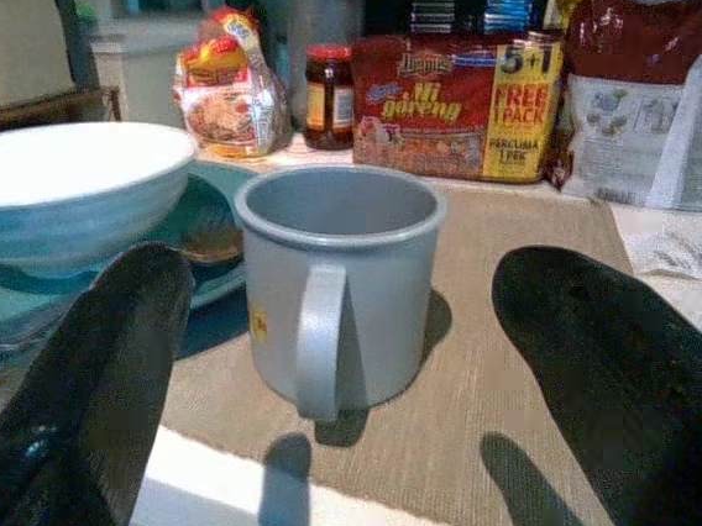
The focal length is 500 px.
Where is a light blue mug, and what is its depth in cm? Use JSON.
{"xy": [338, 237], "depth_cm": 16.2}
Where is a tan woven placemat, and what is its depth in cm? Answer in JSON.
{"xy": [467, 451], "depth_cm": 17.6}
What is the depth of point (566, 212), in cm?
36.5
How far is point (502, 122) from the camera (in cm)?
41.1
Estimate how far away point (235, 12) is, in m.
0.484
